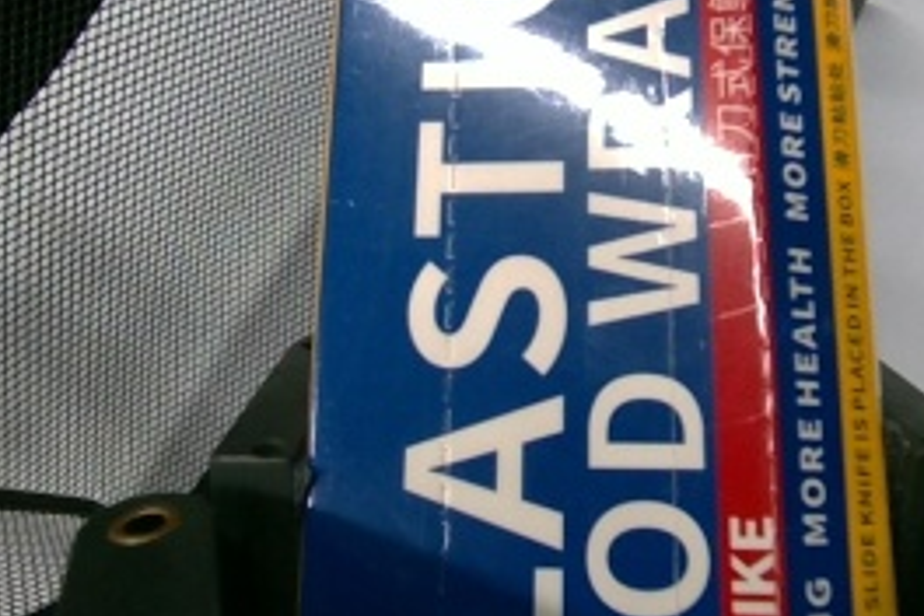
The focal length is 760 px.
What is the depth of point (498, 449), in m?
0.072
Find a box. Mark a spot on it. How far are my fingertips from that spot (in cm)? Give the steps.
Where the fingertips would meet: pixel (562, 366), depth ≈ 11.2 cm
Box: pixel (600, 551), depth ≈ 6.9 cm
Forward = object depth - fingertip depth = 6.9 - 11.2 = -4.3 cm
Right of the fingertips ≈ 0.0 cm
Down from the fingertips ≈ 1.4 cm
Distance = √(forward² + right² + down²) = √((-4.3)² + 0.0² + 1.4²) = 4.5 cm
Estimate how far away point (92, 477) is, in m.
0.295
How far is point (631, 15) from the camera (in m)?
0.079
